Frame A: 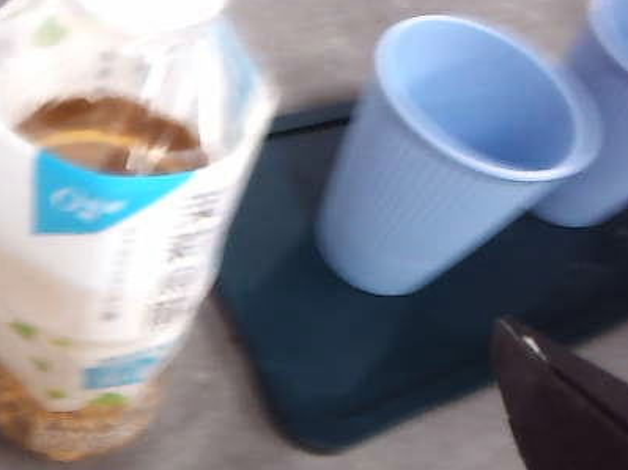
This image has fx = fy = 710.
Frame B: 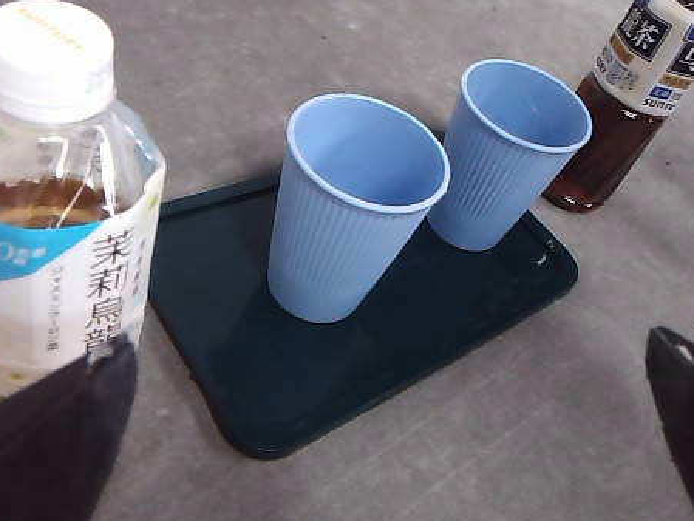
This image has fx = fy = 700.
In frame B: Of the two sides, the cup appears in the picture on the right.
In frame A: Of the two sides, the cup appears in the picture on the right.
